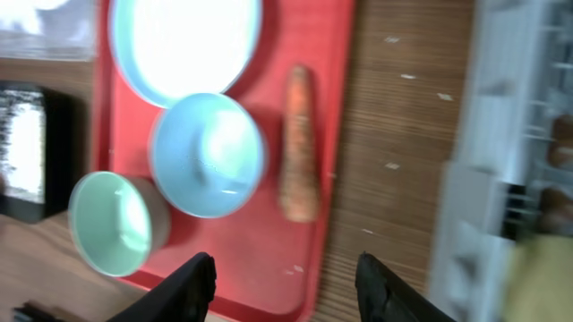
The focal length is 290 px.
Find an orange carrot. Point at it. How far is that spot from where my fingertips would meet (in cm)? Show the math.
Where the fingertips would meet: at (282, 267), depth ≈ 9.5 cm
Orange carrot: at (299, 182), depth ≈ 25.8 cm
Forward = object depth - fingertip depth = 25.8 - 9.5 = 16.3 cm
Right of the fingertips ≈ 1.4 cm
Down from the fingertips ≈ -1.5 cm
Distance = sqrt(forward^2 + right^2 + down^2) = sqrt(16.3^2 + 1.4^2 + (-1.5)^2) = 16.4 cm
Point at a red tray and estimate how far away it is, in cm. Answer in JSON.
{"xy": [265, 249], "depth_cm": 30.8}
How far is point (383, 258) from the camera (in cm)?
27.1
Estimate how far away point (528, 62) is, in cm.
14.4
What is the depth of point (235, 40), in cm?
30.0
